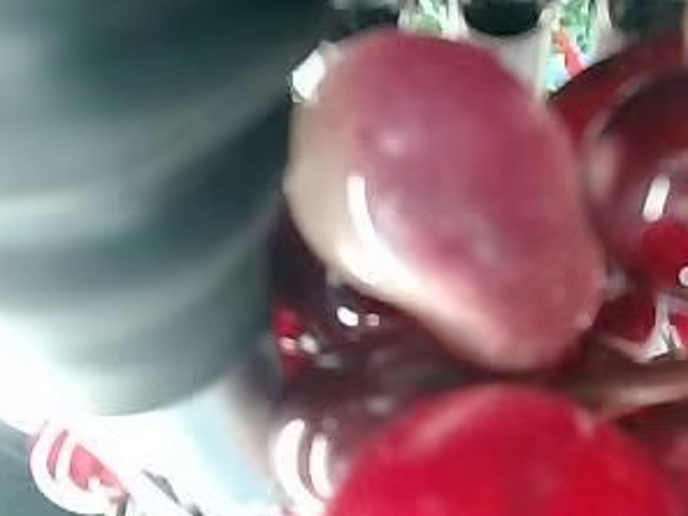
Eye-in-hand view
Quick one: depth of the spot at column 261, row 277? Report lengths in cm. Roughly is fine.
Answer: about 8 cm
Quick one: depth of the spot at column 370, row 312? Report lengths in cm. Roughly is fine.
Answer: about 8 cm
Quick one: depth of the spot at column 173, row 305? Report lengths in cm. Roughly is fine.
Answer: about 7 cm
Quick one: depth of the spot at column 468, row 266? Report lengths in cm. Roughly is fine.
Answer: about 7 cm
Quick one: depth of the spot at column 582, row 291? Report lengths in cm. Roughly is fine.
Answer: about 7 cm
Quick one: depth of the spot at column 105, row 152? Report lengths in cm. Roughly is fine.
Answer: about 6 cm
